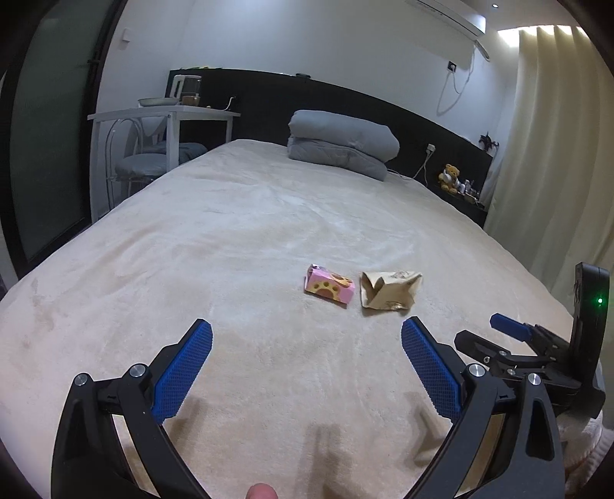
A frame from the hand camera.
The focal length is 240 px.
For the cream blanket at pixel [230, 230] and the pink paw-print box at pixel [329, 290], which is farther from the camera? cream blanket
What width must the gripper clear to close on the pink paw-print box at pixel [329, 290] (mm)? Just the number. 34
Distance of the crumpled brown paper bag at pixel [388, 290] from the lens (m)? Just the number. 0.284
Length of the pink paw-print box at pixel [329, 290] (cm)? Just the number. 6.5
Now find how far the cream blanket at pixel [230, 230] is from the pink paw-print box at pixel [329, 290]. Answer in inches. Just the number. 8.2
